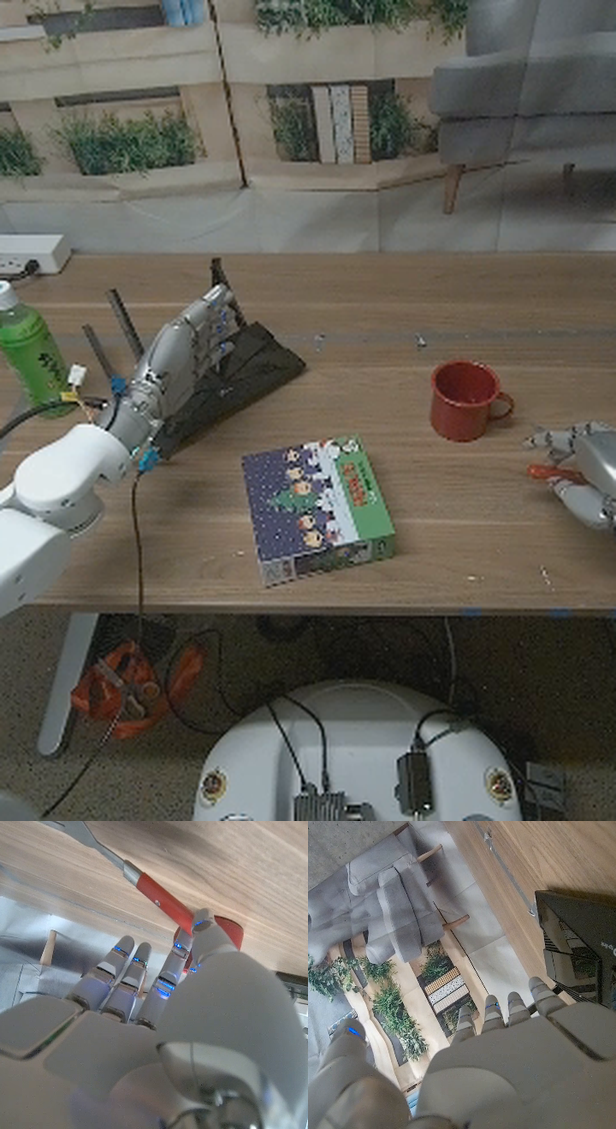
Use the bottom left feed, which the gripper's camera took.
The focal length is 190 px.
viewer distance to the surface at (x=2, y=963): 26.6 inches
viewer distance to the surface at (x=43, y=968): 27.8 inches
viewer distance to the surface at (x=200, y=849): 6.3 inches
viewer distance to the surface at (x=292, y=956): 12.4 inches
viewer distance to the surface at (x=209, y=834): 5.6 inches
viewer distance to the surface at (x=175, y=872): 8.1 inches
